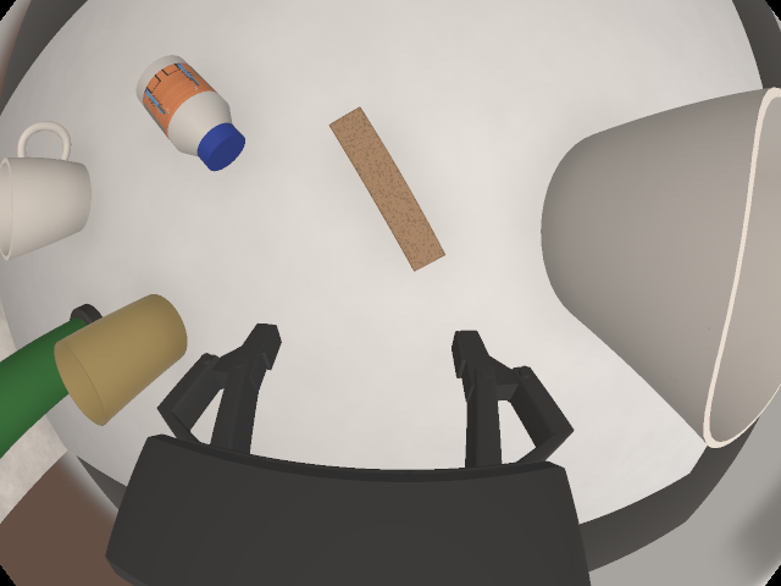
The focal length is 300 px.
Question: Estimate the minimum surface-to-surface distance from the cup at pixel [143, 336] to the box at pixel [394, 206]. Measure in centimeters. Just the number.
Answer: 19

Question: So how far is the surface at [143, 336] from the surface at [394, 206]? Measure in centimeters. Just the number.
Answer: 20

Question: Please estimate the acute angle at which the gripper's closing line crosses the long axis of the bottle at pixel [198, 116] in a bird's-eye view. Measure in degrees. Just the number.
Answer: 46

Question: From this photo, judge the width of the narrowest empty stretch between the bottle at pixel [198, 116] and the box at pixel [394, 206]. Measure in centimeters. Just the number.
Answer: 6

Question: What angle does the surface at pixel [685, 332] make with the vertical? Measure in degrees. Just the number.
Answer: 1

